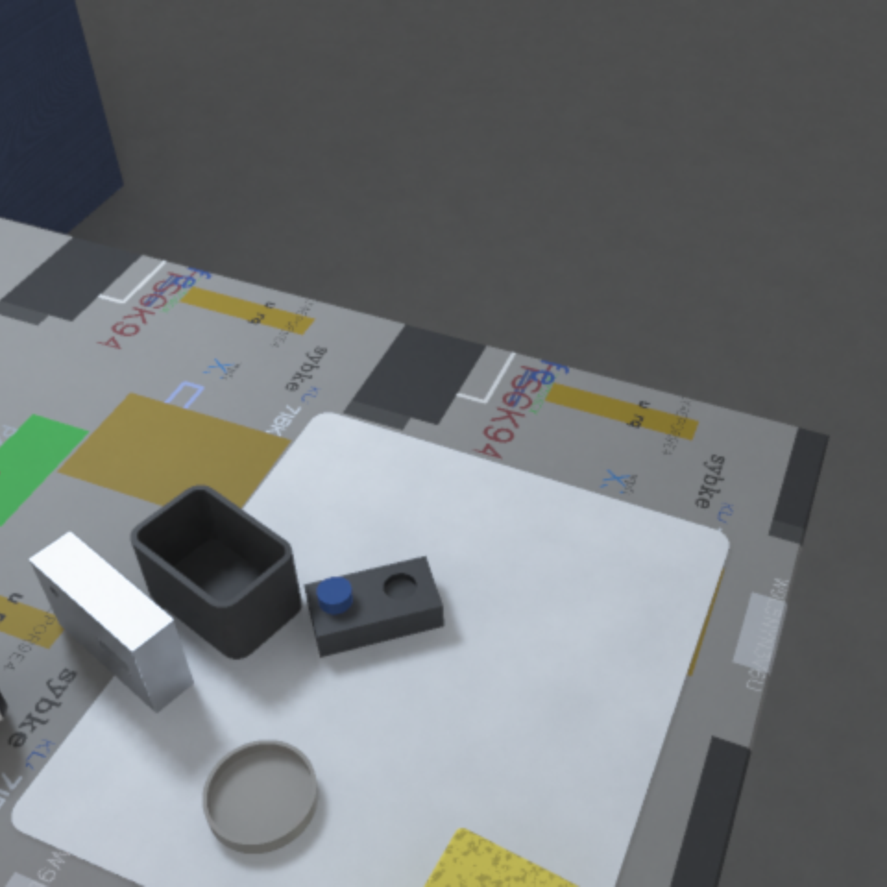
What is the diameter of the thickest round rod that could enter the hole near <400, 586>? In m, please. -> 0.019
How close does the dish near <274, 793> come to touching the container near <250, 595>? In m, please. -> 0.058
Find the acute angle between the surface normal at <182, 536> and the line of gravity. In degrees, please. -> 90
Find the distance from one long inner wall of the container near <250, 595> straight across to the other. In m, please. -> 0.048
